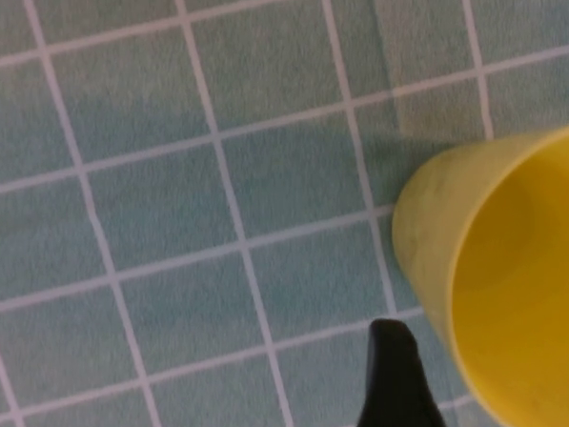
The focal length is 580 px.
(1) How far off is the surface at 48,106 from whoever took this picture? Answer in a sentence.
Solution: That's 199mm.
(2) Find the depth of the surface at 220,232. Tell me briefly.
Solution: Roughly 208mm from the viewpoint.
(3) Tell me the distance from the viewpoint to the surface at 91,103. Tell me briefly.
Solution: Depth: 200mm.
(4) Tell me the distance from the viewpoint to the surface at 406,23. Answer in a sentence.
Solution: The camera is 203mm from the surface at 406,23.
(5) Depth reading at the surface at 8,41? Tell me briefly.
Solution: Approximately 195mm.
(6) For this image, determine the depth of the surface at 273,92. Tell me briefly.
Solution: 203mm, roughly.
